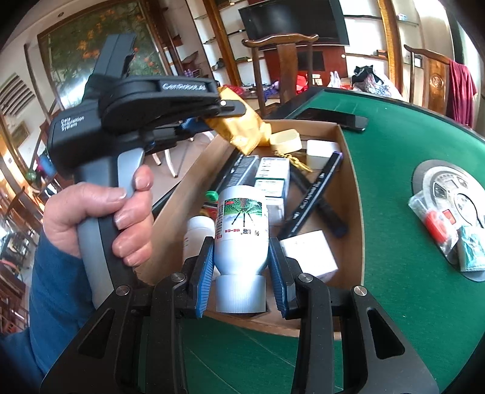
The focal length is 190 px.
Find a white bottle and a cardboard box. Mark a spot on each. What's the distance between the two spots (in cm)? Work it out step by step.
White bottle: at (242, 224), depth ≈ 10.8 cm
Cardboard box: at (349, 193), depth ≈ 18.1 cm
Difference in the image plane ≈ 12.0 cm
Depth difference = 18.1 − 10.8 = 7.3 cm
Distance = √(difference in the image plane² + depth difference²) = √(12.0² + 7.3²) = 14.0 cm
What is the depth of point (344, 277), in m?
0.13
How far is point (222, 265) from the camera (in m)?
0.10
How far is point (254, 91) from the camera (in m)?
2.20
